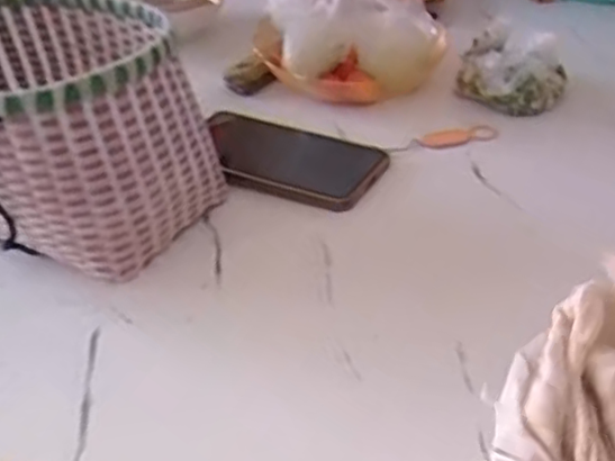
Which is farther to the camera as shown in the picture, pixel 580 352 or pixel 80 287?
pixel 80 287

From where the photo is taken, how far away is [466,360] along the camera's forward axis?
38.5 cm

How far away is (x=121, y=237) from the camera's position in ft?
1.541

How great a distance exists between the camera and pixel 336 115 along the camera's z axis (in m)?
0.631

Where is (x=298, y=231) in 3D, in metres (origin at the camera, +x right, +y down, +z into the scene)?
(-0.004, 0.000, 0.505)

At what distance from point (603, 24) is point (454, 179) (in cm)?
36.7

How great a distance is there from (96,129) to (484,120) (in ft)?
1.015

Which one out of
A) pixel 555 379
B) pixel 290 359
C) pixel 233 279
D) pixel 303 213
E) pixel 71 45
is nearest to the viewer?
pixel 555 379

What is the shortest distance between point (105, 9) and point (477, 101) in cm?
30.2

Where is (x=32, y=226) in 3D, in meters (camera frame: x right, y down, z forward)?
(-0.160, -0.003, 0.470)

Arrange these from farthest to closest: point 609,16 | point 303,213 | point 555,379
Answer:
1. point 609,16
2. point 303,213
3. point 555,379

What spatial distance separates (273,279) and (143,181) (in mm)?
98

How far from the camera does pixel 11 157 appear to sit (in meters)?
0.439

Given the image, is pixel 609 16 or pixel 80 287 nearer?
pixel 80 287

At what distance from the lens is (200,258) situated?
0.493 metres

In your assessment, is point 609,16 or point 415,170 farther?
point 609,16

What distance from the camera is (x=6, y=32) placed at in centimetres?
59.1

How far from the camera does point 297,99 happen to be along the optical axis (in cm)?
64.9

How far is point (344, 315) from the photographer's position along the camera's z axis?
430 mm

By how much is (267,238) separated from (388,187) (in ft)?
0.320

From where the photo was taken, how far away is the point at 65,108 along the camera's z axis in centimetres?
42.7

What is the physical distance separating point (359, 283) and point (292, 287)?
1.60 inches

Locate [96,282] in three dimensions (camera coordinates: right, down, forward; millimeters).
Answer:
(-128, 33, 484)
